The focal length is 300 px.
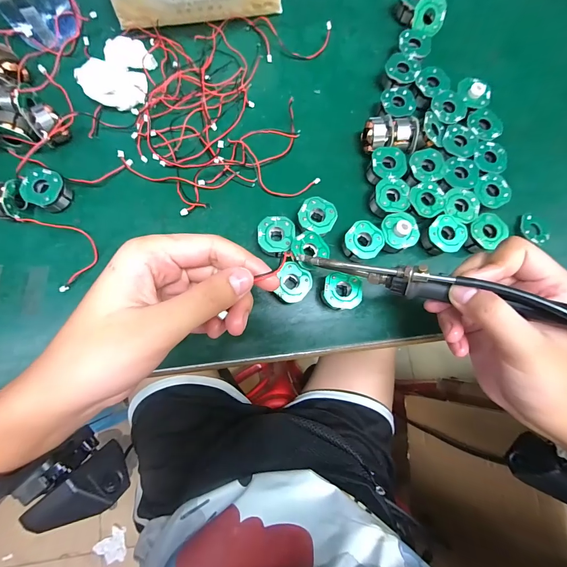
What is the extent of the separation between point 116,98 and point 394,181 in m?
0.261

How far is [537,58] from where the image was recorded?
320 millimetres

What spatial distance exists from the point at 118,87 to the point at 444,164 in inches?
11.88

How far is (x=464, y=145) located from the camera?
0.909 feet

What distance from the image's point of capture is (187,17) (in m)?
0.295

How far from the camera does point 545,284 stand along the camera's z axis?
18.1 cm

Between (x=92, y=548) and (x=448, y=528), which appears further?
(x=92, y=548)

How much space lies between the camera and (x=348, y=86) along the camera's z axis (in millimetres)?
303

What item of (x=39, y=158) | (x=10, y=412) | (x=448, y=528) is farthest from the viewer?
(x=448, y=528)

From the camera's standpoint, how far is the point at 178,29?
0.987 feet

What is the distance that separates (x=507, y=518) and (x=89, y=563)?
112.7 cm

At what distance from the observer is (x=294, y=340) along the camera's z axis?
247mm

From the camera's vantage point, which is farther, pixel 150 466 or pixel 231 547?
pixel 150 466

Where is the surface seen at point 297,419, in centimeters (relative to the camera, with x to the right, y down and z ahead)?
(2.0, 19.5, 43.0)

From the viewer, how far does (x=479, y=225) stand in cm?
26.0

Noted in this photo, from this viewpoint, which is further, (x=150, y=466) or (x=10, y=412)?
(x=150, y=466)

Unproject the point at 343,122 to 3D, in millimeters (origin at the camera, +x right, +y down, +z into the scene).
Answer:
(58, -155, 293)

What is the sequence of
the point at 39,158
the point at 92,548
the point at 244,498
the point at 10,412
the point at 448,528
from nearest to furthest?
the point at 10,412 < the point at 39,158 < the point at 244,498 < the point at 448,528 < the point at 92,548

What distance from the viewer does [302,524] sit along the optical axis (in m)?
0.274

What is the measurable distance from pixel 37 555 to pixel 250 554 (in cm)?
108.7

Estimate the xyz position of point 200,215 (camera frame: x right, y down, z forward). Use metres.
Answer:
(-0.073, -0.059, 0.262)

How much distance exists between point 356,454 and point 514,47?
1.657 feet

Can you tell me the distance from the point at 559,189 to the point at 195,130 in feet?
1.154
